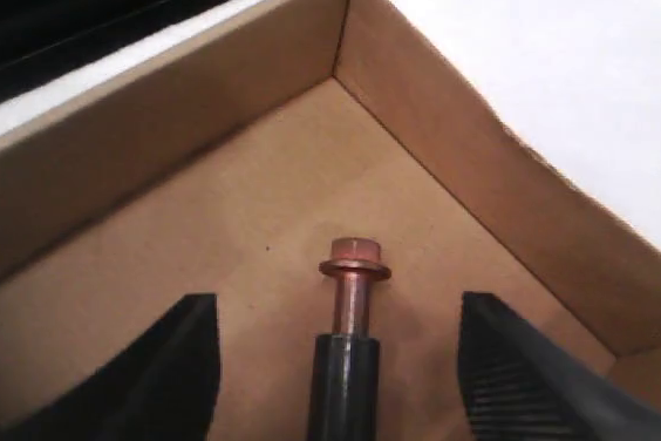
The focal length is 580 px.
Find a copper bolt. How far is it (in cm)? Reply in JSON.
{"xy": [356, 265], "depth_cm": 16.3}
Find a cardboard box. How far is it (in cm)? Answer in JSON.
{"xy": [309, 123], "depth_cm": 19.3}
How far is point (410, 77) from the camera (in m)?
0.175
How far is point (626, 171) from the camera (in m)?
0.209
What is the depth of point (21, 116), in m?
0.177
